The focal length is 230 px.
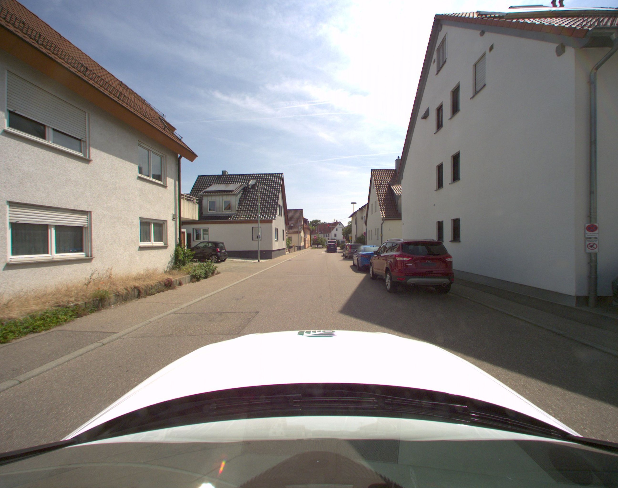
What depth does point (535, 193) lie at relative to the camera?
20.2 feet

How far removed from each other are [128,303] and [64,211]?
2.77 m

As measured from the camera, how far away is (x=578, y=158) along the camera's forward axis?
5.24 metres

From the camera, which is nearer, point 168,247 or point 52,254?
point 52,254

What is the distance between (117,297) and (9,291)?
1.72 m

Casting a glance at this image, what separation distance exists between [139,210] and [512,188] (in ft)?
39.9

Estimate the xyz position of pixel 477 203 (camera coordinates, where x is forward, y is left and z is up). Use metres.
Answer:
(8.48, -6.02, 1.43)

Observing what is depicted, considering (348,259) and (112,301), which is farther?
(348,259)

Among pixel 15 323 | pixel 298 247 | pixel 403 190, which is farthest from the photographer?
pixel 298 247

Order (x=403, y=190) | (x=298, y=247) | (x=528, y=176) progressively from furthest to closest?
1. (x=298, y=247)
2. (x=403, y=190)
3. (x=528, y=176)

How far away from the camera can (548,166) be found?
5.79 m

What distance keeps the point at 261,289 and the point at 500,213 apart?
26.9ft

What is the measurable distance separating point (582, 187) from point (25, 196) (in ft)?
40.5

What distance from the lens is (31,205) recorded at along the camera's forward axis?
520 cm

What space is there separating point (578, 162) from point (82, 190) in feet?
40.3

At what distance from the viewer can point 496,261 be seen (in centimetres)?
762

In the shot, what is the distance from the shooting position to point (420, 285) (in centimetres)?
711

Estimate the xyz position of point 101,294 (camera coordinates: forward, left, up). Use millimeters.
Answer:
(5485, 5014, -1221)

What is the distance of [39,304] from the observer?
4535 mm

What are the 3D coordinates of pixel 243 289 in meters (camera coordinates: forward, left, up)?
(8.18, 2.49, -1.62)

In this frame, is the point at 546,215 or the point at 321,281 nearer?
the point at 546,215

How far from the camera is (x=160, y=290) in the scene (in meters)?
7.35

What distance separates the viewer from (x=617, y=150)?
520 cm
